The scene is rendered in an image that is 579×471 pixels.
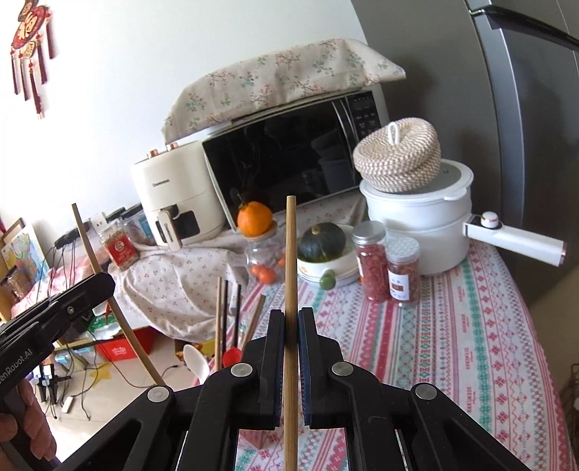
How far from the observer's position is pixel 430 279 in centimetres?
48.0

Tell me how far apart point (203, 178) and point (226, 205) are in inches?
5.74

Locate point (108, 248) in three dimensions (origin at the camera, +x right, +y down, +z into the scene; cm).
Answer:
(-57.7, 1.6, 69.6)

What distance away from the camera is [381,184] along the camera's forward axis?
43.7cm

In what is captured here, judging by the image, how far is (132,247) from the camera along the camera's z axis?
29.94 inches

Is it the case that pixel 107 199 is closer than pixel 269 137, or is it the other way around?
pixel 269 137

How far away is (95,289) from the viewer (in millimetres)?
143

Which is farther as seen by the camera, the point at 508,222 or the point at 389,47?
the point at 389,47

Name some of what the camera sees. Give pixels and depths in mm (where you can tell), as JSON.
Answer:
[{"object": "red spoon", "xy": [232, 357]}, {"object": "microwave", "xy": [290, 152], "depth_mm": 631}, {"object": "white spoon", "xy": [197, 361], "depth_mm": 311}, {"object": "patterned tablecloth", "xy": [452, 326], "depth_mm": 367}, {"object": "air fryer", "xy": [177, 196], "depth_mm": 691}, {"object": "squash", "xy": [322, 239], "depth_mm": 548}]

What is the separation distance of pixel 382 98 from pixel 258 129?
554 mm

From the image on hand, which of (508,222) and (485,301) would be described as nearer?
(485,301)

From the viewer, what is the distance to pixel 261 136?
23.63 inches

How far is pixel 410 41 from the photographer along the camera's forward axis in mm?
528

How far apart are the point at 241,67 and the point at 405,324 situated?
2.099 feet

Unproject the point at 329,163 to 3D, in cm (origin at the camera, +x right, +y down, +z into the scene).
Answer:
(10.2, -20.8, 66.0)

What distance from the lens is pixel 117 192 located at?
92.3 centimetres

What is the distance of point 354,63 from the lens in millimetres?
523

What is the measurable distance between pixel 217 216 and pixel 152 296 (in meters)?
0.326
